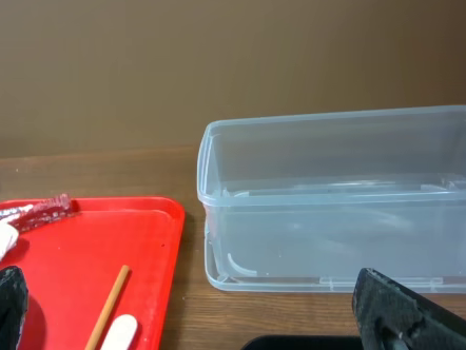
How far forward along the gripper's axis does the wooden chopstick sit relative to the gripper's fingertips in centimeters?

Estimated 15.2 cm.

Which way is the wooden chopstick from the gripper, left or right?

Pretty sure it's left.

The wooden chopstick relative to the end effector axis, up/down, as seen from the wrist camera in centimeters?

Shift 18.1 cm down to line up.

